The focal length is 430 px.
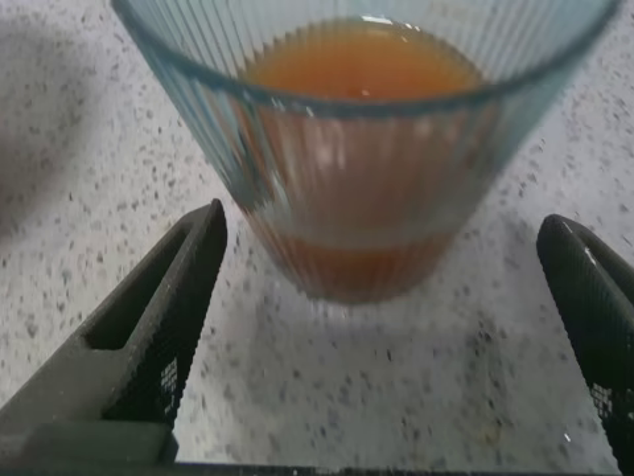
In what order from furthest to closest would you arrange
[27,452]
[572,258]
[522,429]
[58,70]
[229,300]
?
[58,70] > [229,300] > [522,429] > [572,258] > [27,452]

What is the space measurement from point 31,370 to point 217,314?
0.063m

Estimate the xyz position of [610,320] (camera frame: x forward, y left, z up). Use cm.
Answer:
(8.5, -6.2, -1.7)

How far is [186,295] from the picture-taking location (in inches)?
4.07

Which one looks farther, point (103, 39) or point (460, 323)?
point (103, 39)

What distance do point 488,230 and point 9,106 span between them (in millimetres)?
214

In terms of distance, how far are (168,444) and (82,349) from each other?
1.07 inches

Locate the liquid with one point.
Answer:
(362, 79)

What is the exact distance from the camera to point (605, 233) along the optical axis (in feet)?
0.518

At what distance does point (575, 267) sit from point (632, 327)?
24mm

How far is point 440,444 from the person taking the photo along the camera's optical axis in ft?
0.426

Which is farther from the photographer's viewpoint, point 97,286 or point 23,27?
point 23,27

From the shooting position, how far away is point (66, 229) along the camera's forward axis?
17.0cm

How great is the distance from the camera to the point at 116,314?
0.094 m

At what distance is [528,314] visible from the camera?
146mm

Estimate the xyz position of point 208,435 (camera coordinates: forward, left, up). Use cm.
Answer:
(13.5, 3.4, -6.2)

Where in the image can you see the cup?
(362,146)

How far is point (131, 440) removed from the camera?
0.071 meters

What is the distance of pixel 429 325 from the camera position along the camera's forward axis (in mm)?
146
